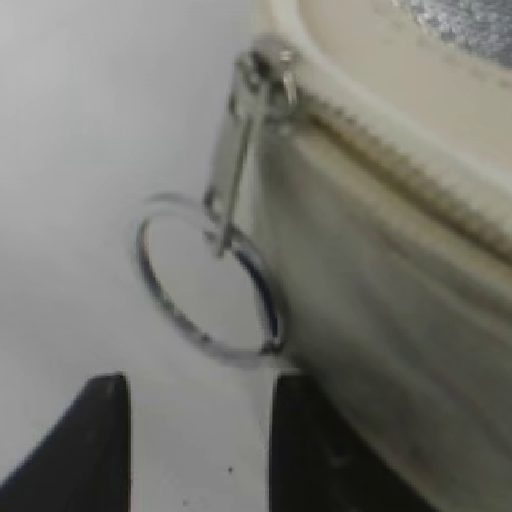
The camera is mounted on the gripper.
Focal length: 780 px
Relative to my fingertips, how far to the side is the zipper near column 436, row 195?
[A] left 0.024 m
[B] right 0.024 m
B

